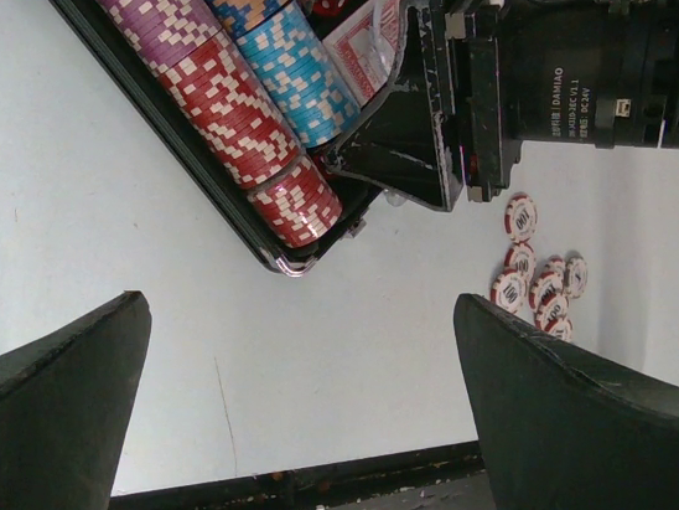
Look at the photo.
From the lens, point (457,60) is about 20.6 centimeters away.
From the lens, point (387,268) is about 37.3 centimeters away.
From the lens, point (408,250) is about 38.3 centimeters away.
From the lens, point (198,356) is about 29.4 centimeters away.
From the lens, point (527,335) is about 10.9 centimeters away.
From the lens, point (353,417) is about 36.7 centimeters away.
